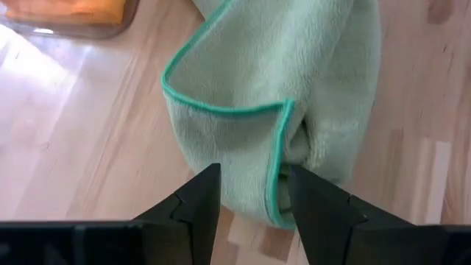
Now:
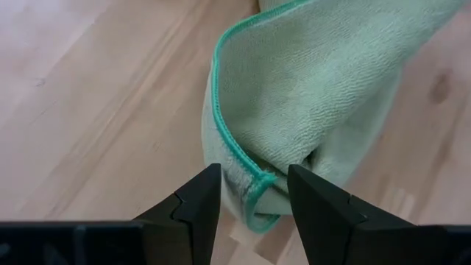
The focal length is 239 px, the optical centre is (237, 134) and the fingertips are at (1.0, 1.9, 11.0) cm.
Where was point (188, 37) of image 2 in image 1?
[146, 68]
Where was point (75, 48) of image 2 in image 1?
[64, 111]
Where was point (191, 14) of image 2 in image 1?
[144, 48]
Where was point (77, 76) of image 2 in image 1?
[70, 132]
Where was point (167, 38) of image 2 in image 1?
[129, 76]
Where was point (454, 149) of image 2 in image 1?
out of view
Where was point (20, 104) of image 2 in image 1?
[36, 167]
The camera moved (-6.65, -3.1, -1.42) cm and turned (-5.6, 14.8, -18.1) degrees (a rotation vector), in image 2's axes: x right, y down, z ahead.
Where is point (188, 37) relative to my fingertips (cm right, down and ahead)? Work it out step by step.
Match in image 1: (146, 68)
Lens distortion: small
Corrected for the turn = (146, 68) rotated by (5.6, -14.8, 18.1) degrees = (97, -10)
Disparity in x = 97 - 188 = -91 px
Pixels from centre = 97 - 237 = -140 px
Depth = (focal length * move right - pixels from centre * move ahead) / disparity = (239 * (-6.65) - (-140) * (-1.42)) / (-91) = (-1589.35 - 198.8) / (-91) = -1788.15 / (-91) = 19.7 cm
Right of the camera = (x - centre x) * depth / focal length = (188 - 237) * 19.7 / 239 = -4.0 cm
Down from the camera = (y - centre y) * depth / focal length = (37 - 134) * 19.7 / 239 = -8.0 cm
Offset = (right, down, depth) - fingertips = (-4.0, -8.0, 19.7) - (1.0, 1.9, 11.0) = (-5.0, -9.9, 8.7) cm
Between the fingers? no
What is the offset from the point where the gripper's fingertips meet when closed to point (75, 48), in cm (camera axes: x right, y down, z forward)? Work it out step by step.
Match in image 1: (64, 111)
Lens distortion: small
Corrected for the turn = (64, 111) rotated by (5.6, -14.8, 18.1) degrees = (-35, -3)
Disparity in x = -35 - 75 = -110 px
Pixels from centre = -35 - 237 = -272 px
Depth = (focal length * move right - pixels from centre * move ahead) / disparity = (239 * (-6.65) - (-272) * (-1.42)) / (-110) = (-1589.35 - 386.24) / (-110) = -1975.59 / (-110) = 18.0 cm
Right of the camera = (x - centre x) * depth / focal length = (75 - 237) * 18.0 / 239 = -12.2 cm
Down from the camera = (y - centre y) * depth / focal length = (48 - 134) * 18.0 / 239 = -6.5 cm
Offset = (right, down, depth) - fingertips = (-12.2, -6.5, 18.0) - (1.0, 1.9, 11.0) = (-13.2, -8.4, 7.0) cm
Between the fingers? no
